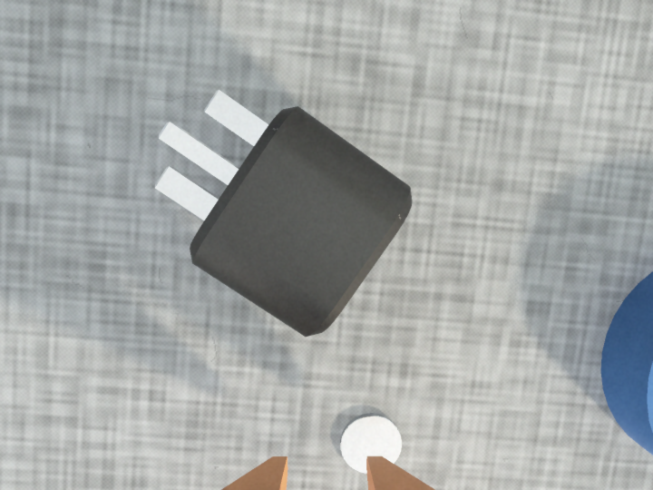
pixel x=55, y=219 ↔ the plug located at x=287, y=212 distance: 77 millimeters
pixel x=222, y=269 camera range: 91 millimeters
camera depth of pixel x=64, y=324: 131 millimeters
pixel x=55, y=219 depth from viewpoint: 127 millimeters
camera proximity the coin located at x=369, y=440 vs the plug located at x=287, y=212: The plug
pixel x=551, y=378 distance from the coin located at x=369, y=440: 58 millimeters
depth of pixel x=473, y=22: 127 millimeters
